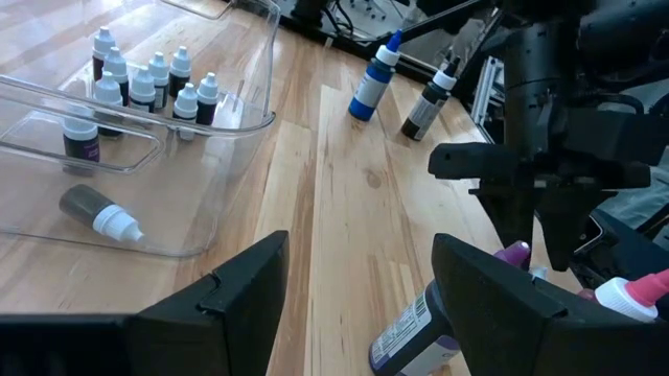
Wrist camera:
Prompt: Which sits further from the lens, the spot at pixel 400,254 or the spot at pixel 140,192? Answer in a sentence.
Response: That's the spot at pixel 400,254.

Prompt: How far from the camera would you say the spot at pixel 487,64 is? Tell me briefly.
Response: Estimated at 28.8 inches.

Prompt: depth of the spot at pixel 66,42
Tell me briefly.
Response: 13.2 inches or so.

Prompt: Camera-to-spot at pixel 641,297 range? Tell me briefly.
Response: Roughly 7.7 inches from the viewpoint.

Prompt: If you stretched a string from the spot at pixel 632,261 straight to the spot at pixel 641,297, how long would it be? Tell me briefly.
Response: Around 9.2 inches.

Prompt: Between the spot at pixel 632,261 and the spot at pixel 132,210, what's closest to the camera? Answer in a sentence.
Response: It looks like the spot at pixel 132,210 is nearer.

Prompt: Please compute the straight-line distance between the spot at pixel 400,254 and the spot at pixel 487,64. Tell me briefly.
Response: About 24.1 inches apart.

